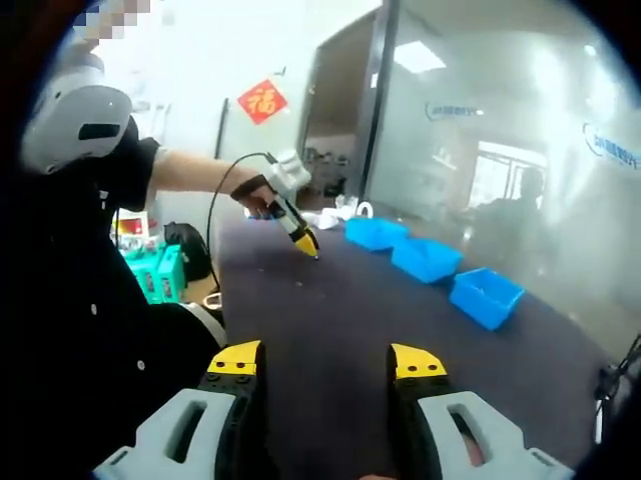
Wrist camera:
Of the spot at 235,245 and the spot at 363,422, the one with the larger depth is the spot at 235,245.
The actual distance between the spot at 429,226 and the spot at 155,224 is close to 193.8 cm.
Of the spot at 347,95 and the spot at 429,226, the more distant from the viewpoint is the spot at 347,95.
The distance between the camera and the spot at 399,144 comes out to 84.4 cm.
A string stretched from the spot at 235,245 to the spot at 363,422 would measure 41.8 cm.
The spot at 155,224 has a depth from the camera of 132.4 cm.
